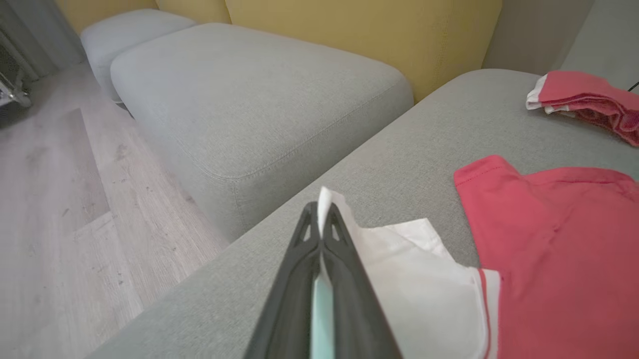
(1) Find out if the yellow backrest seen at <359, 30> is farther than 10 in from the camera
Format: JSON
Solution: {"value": true}
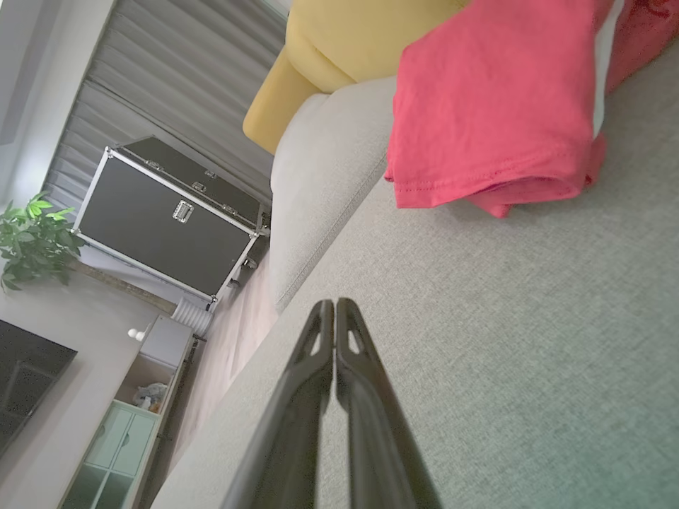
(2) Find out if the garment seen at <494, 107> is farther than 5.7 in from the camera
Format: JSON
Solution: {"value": true}
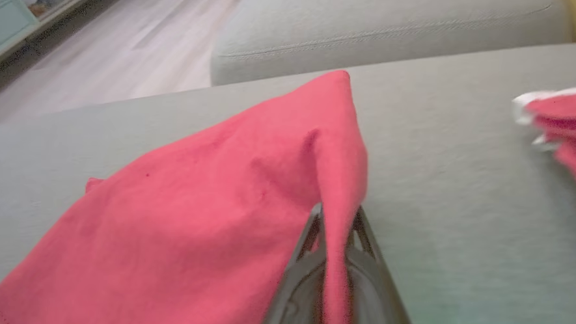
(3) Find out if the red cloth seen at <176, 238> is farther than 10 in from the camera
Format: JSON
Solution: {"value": false}
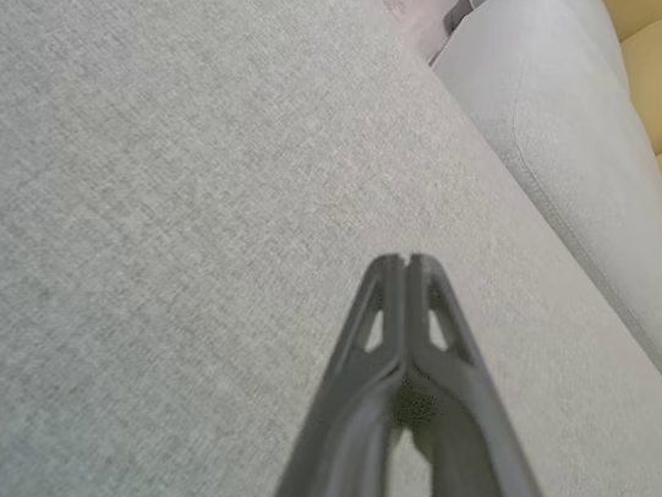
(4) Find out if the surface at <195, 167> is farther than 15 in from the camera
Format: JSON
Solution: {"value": false}
